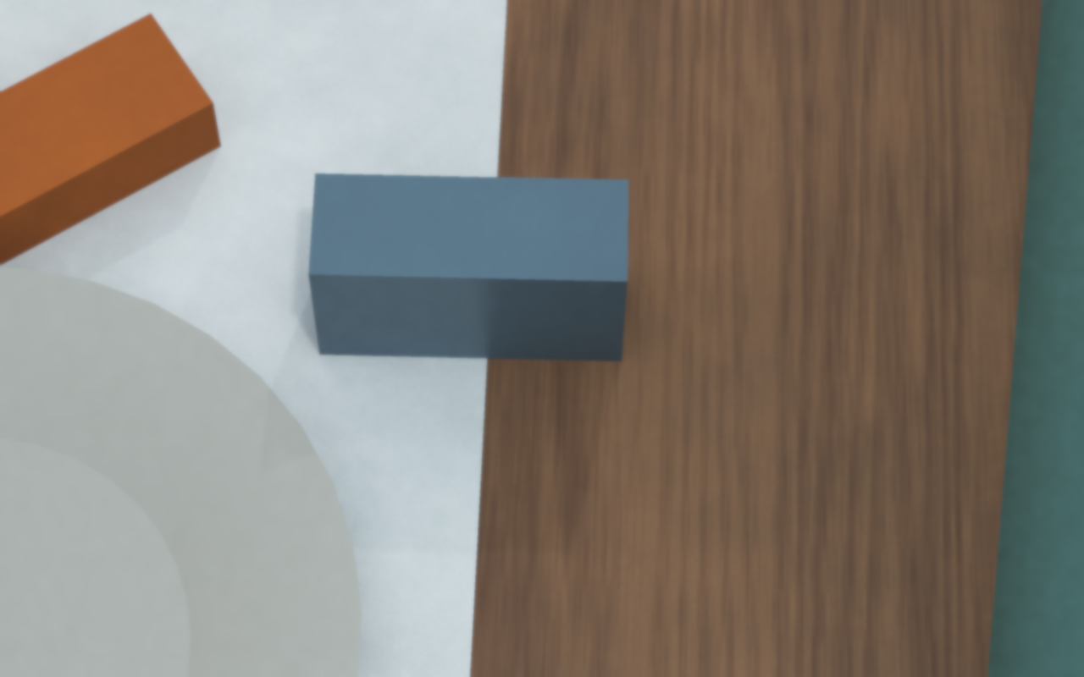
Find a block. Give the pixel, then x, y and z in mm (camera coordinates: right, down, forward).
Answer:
(469, 266), at (-20, -20, 794)

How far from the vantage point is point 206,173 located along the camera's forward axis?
0.864m

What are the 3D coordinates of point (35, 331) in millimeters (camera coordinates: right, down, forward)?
(-144, -2, 825)

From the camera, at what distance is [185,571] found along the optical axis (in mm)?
802

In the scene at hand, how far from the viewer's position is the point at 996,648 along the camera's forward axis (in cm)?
78.3

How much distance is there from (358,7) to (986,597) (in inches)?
10.37

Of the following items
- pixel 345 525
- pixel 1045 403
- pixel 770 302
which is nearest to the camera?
pixel 1045 403

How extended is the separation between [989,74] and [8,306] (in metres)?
0.301

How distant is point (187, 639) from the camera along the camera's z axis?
31.27 inches

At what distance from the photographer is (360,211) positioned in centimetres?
80.1

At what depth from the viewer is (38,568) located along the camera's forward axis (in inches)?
31.62

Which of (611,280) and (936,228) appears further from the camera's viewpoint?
(936,228)

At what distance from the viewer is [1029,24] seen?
89.0cm

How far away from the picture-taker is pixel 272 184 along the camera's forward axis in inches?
33.97

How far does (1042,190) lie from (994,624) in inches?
4.89

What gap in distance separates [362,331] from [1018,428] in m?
0.185

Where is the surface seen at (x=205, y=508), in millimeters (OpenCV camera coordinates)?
(-93, 47, 806)

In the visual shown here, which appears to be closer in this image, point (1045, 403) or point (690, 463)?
point (1045, 403)
